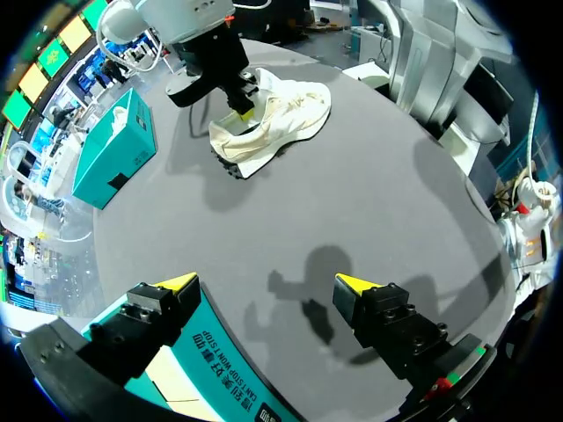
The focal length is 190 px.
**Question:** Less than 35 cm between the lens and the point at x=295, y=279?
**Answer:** yes

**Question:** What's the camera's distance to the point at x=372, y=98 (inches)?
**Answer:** 14.8

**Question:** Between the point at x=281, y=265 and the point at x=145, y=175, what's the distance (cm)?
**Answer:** 43.7

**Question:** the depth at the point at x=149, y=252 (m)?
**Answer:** 0.337

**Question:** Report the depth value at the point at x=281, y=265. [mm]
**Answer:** 286

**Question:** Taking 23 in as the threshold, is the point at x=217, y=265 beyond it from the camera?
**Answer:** no

